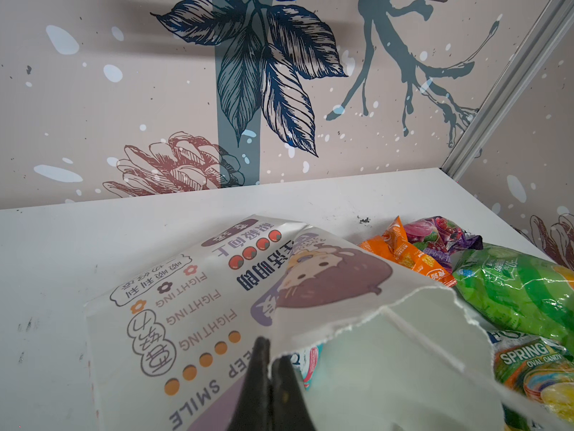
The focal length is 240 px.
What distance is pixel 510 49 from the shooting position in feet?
1.798

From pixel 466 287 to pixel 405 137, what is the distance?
36.8cm

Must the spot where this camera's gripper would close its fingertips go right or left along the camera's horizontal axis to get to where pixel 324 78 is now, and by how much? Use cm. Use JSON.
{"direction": "right", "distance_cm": 7.6}

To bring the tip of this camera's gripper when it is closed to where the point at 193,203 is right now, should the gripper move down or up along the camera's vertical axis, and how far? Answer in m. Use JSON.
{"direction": "up", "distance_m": 0.071}

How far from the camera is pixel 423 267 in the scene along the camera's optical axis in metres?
0.341

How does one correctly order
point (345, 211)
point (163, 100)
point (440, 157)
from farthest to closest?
1. point (440, 157)
2. point (345, 211)
3. point (163, 100)

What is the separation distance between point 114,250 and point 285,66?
40.4 cm

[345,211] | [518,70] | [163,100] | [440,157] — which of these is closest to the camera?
[163,100]

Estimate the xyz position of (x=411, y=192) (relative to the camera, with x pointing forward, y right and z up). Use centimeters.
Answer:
(60.7, 29.6, 5.3)

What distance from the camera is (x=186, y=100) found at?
0.394 metres

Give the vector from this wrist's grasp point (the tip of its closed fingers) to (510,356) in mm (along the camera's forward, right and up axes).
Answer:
(214, 269, -107)

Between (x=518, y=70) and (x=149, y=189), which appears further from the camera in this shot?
(x=518, y=70)

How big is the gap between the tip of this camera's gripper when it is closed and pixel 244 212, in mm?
385

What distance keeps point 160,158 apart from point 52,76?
0.178 meters

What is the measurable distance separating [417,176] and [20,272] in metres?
0.818

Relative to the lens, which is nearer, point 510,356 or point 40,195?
point 510,356

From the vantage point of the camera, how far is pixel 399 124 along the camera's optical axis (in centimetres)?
59.1

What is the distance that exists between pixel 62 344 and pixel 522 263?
61.7cm

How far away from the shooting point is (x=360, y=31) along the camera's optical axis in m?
0.426

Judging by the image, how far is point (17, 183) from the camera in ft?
1.223

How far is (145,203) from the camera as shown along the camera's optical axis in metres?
0.440

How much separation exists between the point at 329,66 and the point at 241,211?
30.0 centimetres

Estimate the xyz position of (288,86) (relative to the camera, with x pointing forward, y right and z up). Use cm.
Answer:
(44.4, 0.1, 22.3)

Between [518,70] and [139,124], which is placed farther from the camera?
[518,70]

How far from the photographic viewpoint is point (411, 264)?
0.336 meters

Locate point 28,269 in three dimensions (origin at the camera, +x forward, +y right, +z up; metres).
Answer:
(0.317, -0.371, -0.072)

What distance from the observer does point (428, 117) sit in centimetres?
60.7
